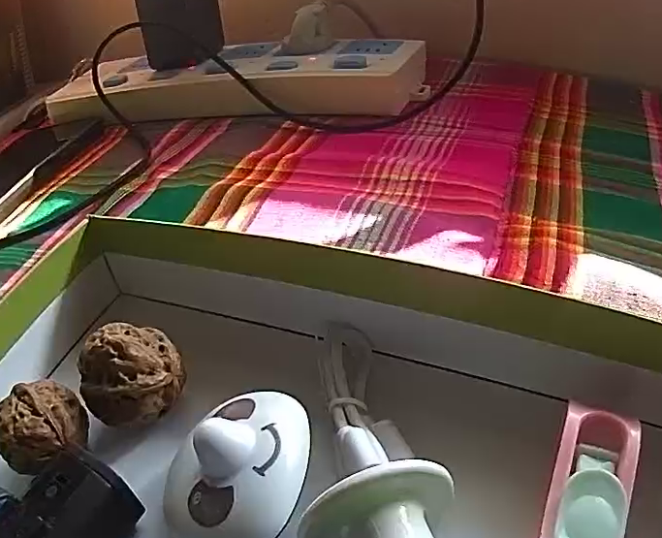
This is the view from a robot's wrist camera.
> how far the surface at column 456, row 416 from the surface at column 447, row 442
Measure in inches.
The straight-line distance between the surface at column 456, row 416 and the surface at column 447, row 442 is 0.3 inches.
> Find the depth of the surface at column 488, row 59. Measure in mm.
Relative to the camera, the surface at column 488, row 59 sits at a depth of 398 millimeters.
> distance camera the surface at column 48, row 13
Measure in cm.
The surface at column 48, row 13 has a depth from the camera of 49.5 centimeters.
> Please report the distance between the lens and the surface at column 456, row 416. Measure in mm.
Along the camera's viewing axis, the surface at column 456, row 416 is 150 millimeters out.
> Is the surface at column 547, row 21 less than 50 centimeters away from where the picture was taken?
Yes.
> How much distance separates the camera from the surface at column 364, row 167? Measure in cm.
In camera coordinates, the surface at column 364, row 167 has a depth of 26.9 centimeters.
